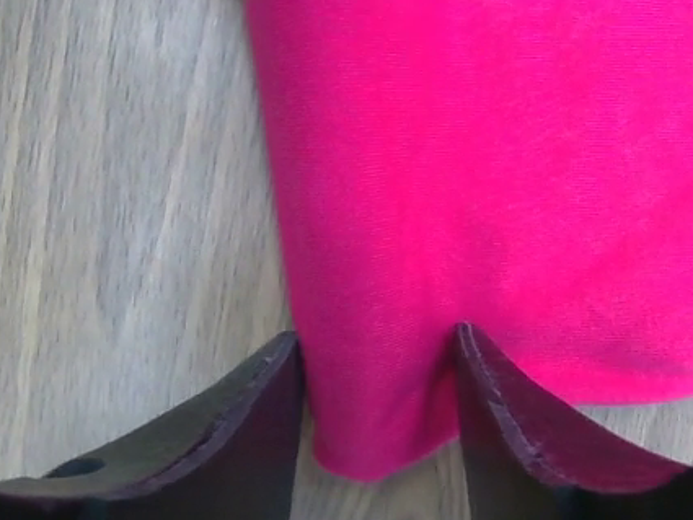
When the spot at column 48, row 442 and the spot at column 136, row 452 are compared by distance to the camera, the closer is the spot at column 136, row 452.
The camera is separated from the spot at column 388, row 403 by 0.146 metres.
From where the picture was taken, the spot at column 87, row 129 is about 0.148 metres away.
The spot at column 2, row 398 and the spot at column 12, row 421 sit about 0.006 metres from each other.
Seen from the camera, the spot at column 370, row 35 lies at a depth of 0.138 metres.
